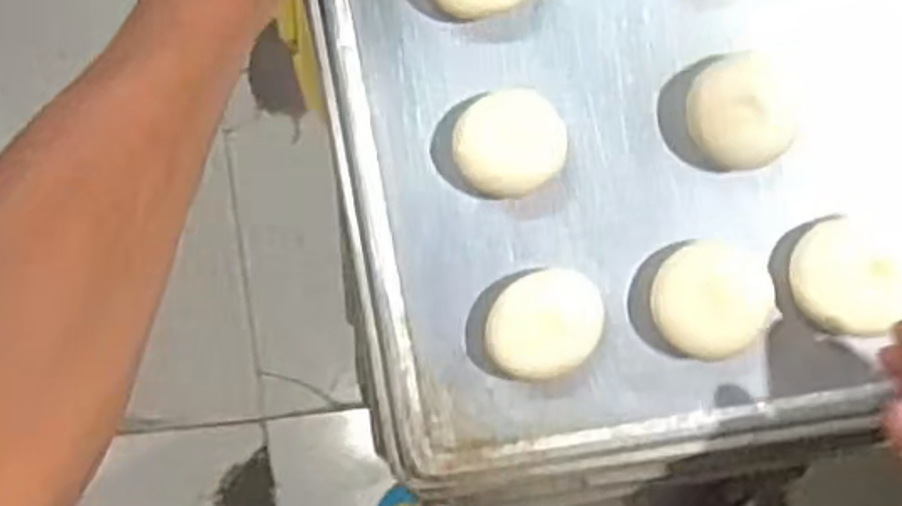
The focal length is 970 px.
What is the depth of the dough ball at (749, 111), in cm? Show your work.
Edge pixels: (744, 51), (743, 171)
Actual size ≈ 5.3 cm
Size in pixels = √((744 - 743)² + (171 - 51)²) = 120 px
Distance from the camera = focal length × actual size / size in pixels = 970 × 5.3 / 120 = 42.8 cm
